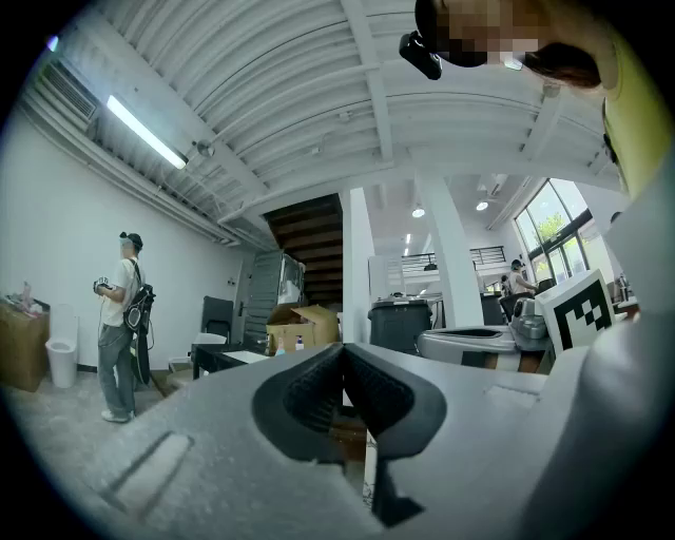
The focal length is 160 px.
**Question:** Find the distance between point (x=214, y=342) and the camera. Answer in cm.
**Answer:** About 156.4 centimeters.

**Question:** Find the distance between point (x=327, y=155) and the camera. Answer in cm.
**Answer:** About 161.0 centimeters.

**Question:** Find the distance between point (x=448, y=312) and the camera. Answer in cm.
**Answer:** About 103.1 centimeters.

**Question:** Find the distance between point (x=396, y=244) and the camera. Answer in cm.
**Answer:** About 781.5 centimeters.

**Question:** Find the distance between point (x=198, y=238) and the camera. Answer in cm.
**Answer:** About 237.0 centimeters.

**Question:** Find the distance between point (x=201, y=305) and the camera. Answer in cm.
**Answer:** About 230.9 centimeters.

